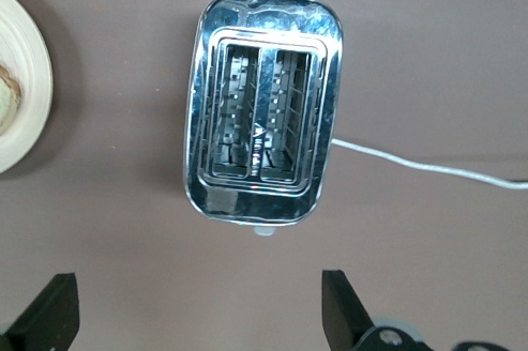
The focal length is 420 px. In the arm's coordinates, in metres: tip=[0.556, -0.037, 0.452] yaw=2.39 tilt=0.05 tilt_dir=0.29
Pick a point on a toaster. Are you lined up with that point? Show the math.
Toaster: pixel (264, 121)
Where the gripper would land: (221, 139)
Error right in the image ≈ 0.045 m
Error up in the image ≈ 0.023 m
Image right, in the arm's axes = (cos(yaw), sin(yaw)) = (cos(2.39), sin(2.39)) = (-0.731, 0.683)
Image up, in the arm's axes = (-sin(yaw), cos(yaw)) = (-0.683, -0.731)
Move = error right · image right + error up · image up = 0.045 · (-0.731, 0.683) + 0.023 · (-0.683, -0.731) = (-0.049, 0.014) m
Target = tip + move = (0.556, -0.037) + (-0.049, 0.014) = (0.507, -0.023) m
Distance to move = √((-0.049)² + 0.014²) = 0.051 m
Lined up (within 0.02 m)? 0.051 ≥ 0.02, so no
